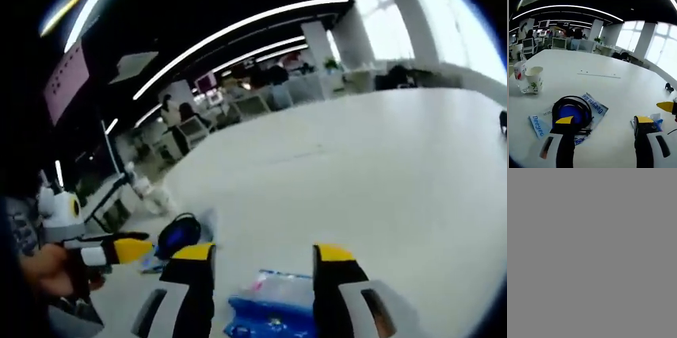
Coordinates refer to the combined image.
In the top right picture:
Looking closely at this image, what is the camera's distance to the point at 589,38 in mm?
4812

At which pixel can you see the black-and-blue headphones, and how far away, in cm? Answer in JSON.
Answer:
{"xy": [572, 112], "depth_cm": 19.8}

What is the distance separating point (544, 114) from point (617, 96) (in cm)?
29.4

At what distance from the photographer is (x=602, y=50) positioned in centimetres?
374.8

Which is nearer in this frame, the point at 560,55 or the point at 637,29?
the point at 560,55

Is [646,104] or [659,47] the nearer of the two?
[646,104]

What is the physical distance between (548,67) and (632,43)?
3664 mm

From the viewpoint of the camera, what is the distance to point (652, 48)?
1844 mm

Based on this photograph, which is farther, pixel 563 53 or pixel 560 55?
pixel 563 53

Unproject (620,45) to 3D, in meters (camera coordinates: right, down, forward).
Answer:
(1.487, -2.170, 3.671)

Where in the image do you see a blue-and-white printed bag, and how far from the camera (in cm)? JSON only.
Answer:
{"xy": [595, 106], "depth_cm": 22.8}

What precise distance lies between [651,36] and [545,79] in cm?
321.7

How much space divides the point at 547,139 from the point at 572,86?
0.873 ft

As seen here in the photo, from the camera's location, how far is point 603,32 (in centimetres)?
546.3

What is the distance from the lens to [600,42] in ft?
10.168

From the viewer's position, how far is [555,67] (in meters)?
0.417

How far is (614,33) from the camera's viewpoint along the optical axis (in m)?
4.092

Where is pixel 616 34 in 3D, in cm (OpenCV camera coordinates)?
(140.0, -316.6, 391.8)

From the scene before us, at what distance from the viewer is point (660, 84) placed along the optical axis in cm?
73.3
